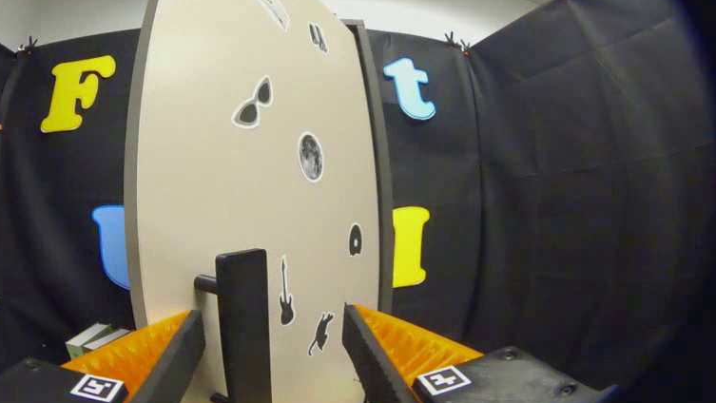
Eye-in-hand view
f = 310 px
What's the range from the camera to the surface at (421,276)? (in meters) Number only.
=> 1.096
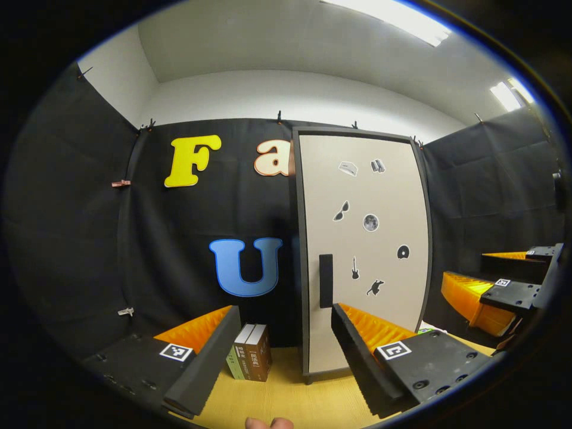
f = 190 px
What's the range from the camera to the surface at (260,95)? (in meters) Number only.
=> 1.018
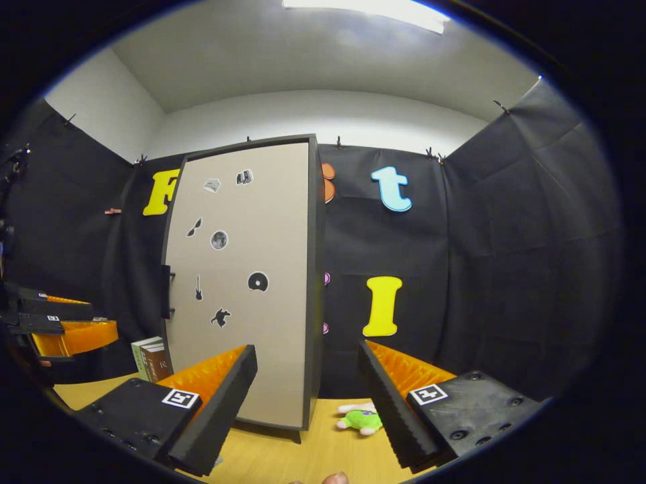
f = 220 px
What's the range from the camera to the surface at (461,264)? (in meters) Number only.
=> 0.855
